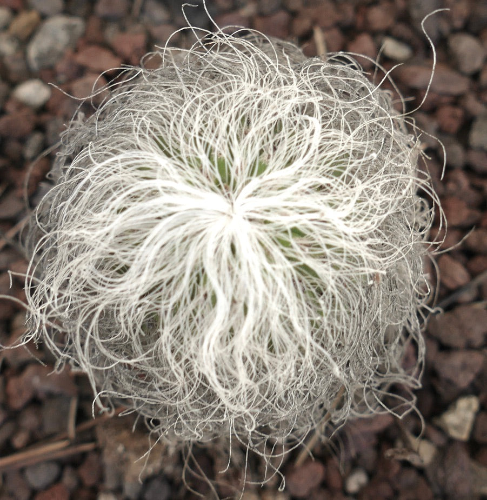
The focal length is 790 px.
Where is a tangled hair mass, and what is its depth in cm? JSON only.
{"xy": [236, 245], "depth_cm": 20.4}
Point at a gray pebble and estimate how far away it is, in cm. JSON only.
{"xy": [53, 40], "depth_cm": 28.2}
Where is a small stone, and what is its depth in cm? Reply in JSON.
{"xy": [439, 79], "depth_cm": 27.8}
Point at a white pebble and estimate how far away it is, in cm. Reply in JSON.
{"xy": [32, 93], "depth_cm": 28.1}
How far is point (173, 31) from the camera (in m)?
0.282
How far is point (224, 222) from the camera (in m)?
0.204
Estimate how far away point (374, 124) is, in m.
0.228
